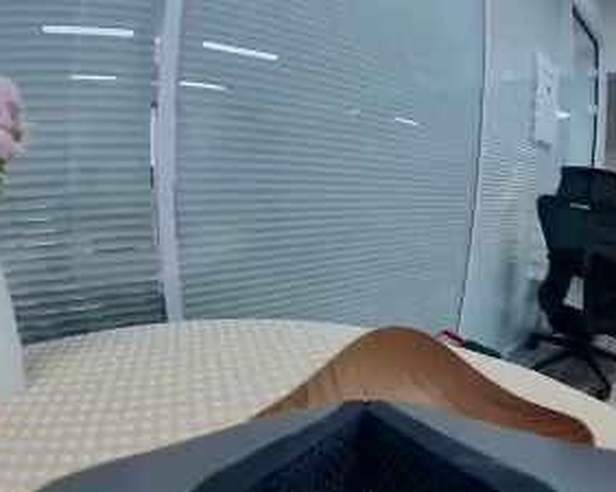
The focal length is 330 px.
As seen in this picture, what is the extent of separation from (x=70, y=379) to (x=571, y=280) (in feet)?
5.87

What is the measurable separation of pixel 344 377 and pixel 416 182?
0.80 meters

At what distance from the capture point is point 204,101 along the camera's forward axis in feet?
2.10

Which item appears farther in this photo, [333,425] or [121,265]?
[121,265]

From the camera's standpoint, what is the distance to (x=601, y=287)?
112.4 cm

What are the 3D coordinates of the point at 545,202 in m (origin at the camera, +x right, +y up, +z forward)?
(1.082, 0.207, 1.272)

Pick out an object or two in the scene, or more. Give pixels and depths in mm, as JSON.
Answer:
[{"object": "bowl", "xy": [405, 370], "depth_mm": 321}]

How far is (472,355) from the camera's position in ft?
1.41

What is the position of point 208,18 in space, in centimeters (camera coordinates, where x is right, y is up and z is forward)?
(-21.6, 46.3, 60.1)

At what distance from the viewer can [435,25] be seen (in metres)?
0.90

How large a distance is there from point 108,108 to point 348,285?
71.1 cm

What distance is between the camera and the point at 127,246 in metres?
0.63

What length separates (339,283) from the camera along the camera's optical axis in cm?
90.3

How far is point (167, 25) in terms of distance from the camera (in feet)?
1.85

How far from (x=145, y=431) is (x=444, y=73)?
1.18 meters

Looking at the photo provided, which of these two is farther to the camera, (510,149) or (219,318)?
(510,149)

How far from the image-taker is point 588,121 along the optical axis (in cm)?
191.5

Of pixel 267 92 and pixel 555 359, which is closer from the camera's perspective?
pixel 267 92
